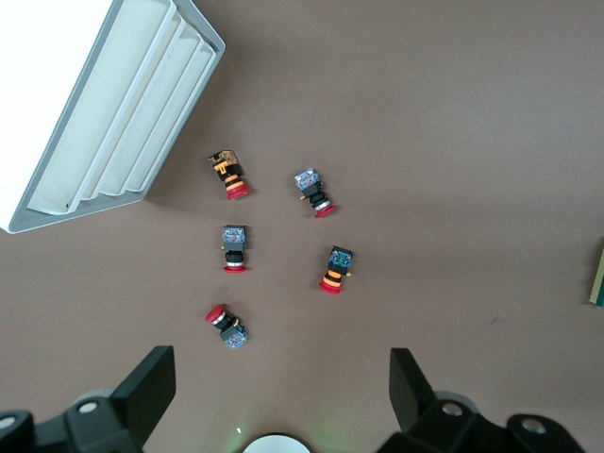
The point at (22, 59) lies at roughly 30.8 cm from the camera.
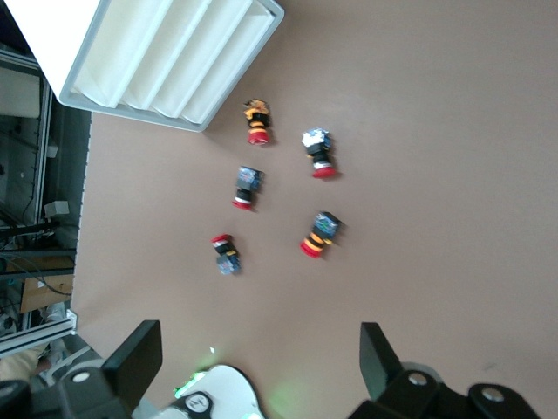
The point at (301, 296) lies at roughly 61.9 cm from the camera.
